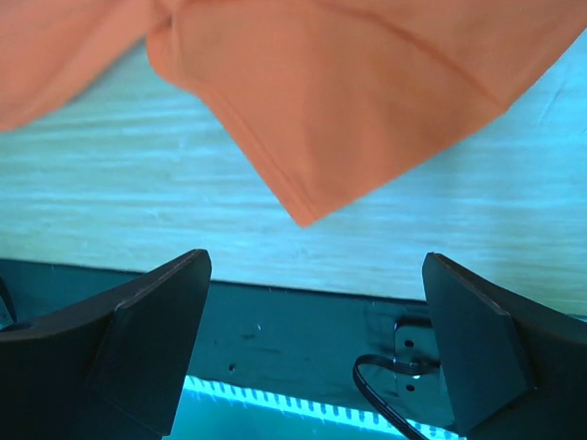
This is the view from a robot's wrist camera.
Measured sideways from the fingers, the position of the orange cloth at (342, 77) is 0.6 inches to the right.
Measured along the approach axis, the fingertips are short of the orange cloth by 4.4 inches.
